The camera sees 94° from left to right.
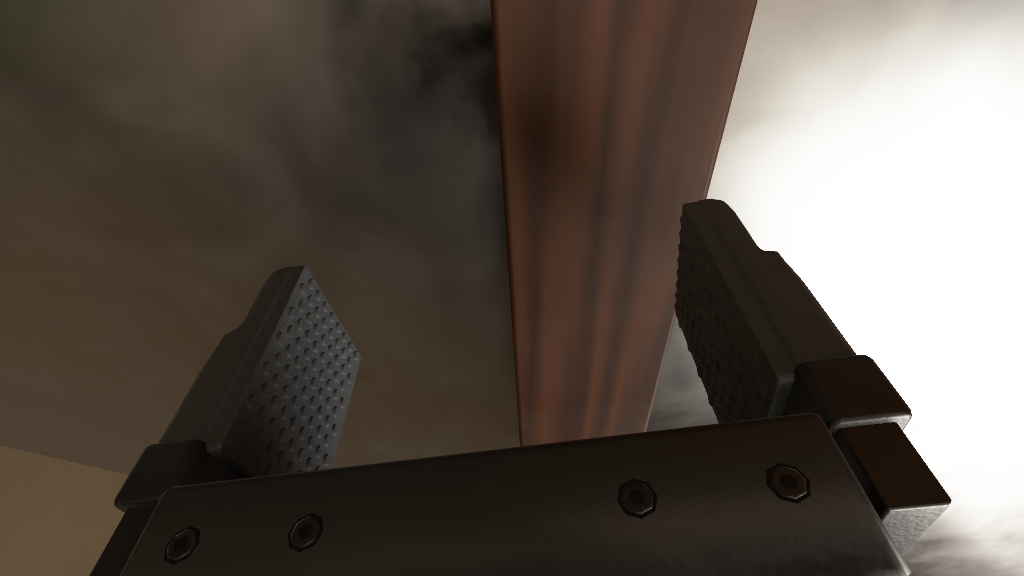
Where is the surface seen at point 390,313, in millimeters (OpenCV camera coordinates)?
(-60, 13, 238)

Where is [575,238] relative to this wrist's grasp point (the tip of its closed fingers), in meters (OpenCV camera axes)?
(0.023, -0.016, 0.017)

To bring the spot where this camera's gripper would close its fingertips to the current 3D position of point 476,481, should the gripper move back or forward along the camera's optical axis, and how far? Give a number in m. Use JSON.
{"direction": "back", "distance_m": 0.067}

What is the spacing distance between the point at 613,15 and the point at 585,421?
164mm

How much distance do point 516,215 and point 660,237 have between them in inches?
1.80

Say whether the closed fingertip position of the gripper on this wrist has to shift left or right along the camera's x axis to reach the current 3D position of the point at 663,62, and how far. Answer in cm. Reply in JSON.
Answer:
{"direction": "right", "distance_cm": 3.9}

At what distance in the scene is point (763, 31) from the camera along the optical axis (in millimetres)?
156

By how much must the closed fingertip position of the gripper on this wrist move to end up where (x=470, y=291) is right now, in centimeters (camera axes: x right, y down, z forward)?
(-1.7, 0.1, 9.8)

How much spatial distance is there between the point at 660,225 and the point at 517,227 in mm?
44

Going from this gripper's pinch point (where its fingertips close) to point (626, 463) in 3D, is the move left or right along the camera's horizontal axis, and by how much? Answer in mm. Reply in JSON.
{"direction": "right", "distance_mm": 18}

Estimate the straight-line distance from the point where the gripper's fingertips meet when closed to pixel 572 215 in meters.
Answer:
0.03

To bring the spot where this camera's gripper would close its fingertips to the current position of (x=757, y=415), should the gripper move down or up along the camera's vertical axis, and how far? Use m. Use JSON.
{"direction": "down", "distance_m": 0.022}

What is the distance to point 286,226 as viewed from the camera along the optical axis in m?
0.20

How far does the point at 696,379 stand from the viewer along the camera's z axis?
0.28m

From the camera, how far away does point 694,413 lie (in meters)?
0.30

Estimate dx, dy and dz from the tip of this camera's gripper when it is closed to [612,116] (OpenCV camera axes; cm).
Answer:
(2.9, -4.4, -0.9)

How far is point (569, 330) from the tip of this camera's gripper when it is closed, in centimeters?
5.3

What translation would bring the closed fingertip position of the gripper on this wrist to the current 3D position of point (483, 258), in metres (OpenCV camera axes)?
(-0.010, -0.014, 0.085)

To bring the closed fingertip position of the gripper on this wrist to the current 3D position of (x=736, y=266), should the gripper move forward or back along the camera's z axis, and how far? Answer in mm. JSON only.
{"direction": "back", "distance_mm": 37}

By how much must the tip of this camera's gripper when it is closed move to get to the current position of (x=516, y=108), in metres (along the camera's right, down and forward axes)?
(0.004, -0.046, -0.011)
